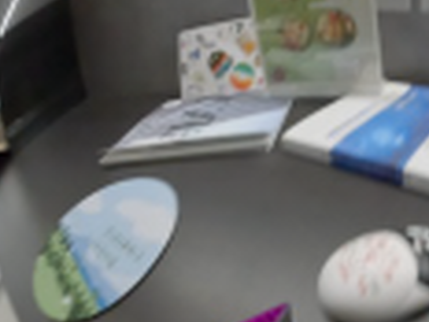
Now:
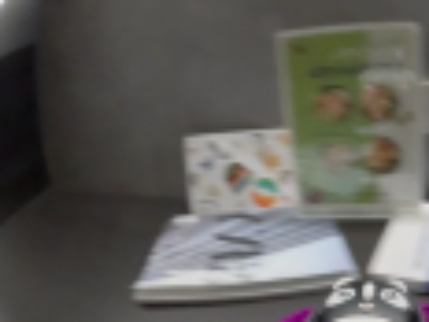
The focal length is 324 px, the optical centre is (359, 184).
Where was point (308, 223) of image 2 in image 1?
[268, 100]
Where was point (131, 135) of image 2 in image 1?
[145, 40]
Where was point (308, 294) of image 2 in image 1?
[231, 155]
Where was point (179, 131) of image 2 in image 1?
[177, 29]
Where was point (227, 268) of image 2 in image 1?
[175, 134]
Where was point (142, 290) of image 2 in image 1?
[106, 155]
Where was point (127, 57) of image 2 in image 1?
out of view
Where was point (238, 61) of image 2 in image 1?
out of view
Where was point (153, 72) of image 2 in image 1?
out of view
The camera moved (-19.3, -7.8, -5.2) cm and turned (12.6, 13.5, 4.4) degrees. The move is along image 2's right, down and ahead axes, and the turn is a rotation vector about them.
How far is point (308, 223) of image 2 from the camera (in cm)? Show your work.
In image 1: (268, 100)
Lens distortion: too large to triangulate
Estimated depth ≈ 53.2 cm
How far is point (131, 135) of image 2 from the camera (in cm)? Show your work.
In image 1: (145, 40)
Lens distortion: too large to triangulate
Estimated depth ≈ 59.9 cm
